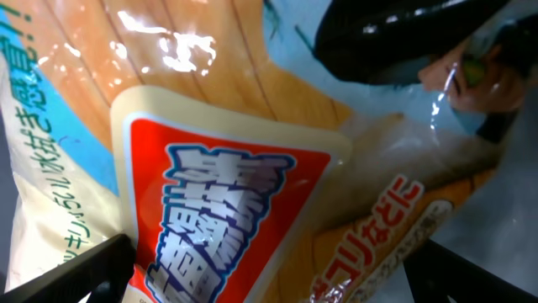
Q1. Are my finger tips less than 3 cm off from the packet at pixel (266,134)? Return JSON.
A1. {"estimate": false}

